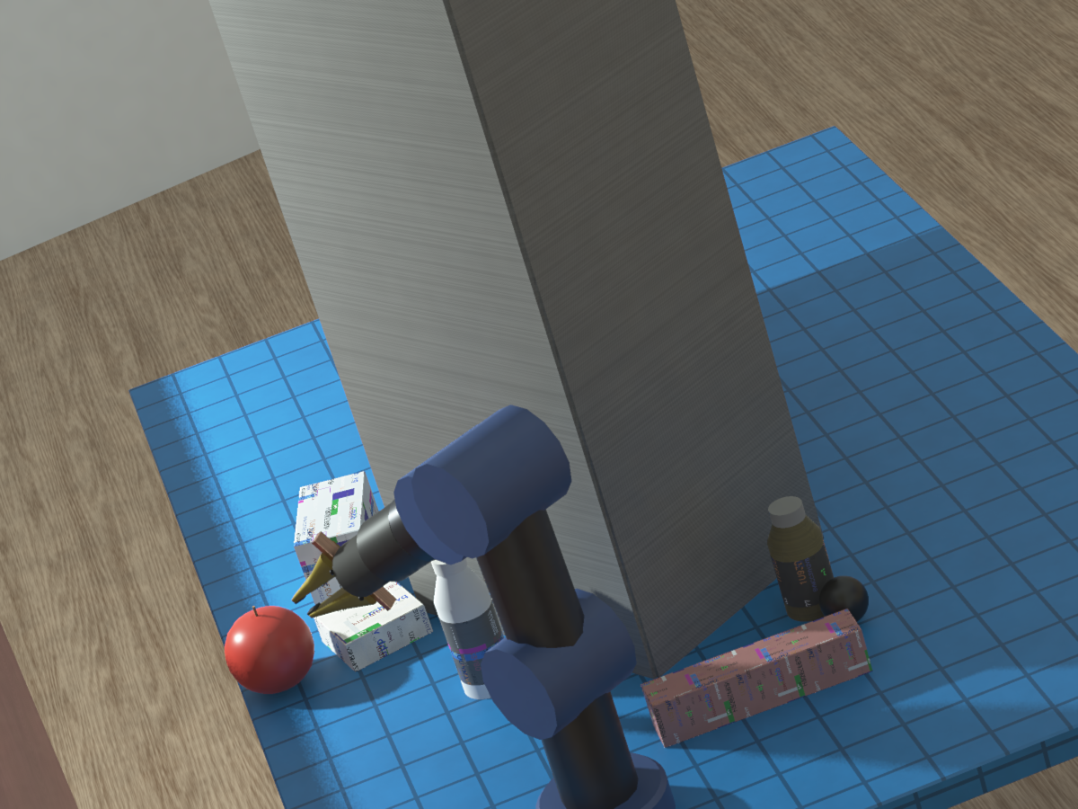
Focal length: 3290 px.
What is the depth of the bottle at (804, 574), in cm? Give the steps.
True size ≈ 11.2 cm
Edges: (782, 497), (817, 618)
Size in pixels = √((817 − 782)² + (618 − 497)²) = 126 px
Distance from the camera = focal length × true size ÷ size in pixels = 3290 × 11.2 ÷ 126 = 292.4 cm
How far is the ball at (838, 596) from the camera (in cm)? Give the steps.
True size ≈ 4.1 cm
Edges: (820, 593), (867, 601)
Size in pixels = √((867 − 820)² + (601 − 593)²) = 48 px
Distance from the camera = focal length × true size ÷ size in pixels = 3290 × 4.1 ÷ 48 = 281.0 cm
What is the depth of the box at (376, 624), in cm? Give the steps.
True size ≈ 9.5 cm
Edges: (329, 647), (421, 603)
Size in pixels = √((421 − 329)² + (647 − 603)²) = 102 px
Distance from the camera = focal length × true size ÷ size in pixels = 3290 × 9.5 ÷ 102 = 306.4 cm
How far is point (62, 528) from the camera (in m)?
5.22
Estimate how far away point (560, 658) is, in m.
2.56
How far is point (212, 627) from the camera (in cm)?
481.1
